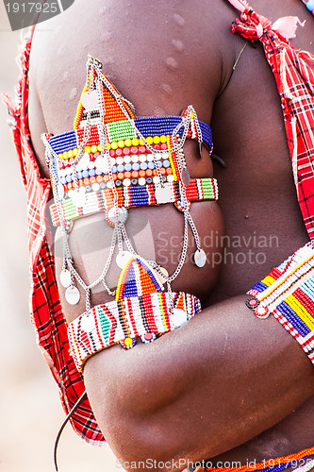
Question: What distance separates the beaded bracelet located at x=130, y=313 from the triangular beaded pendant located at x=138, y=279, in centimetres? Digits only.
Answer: 2.2

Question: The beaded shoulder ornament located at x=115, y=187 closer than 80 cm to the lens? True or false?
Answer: true

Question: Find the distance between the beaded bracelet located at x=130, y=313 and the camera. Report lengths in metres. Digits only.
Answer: 0.562

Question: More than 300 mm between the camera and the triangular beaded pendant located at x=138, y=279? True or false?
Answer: true

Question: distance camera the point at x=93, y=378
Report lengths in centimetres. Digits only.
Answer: 57.0

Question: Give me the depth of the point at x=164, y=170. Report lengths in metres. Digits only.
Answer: 0.570

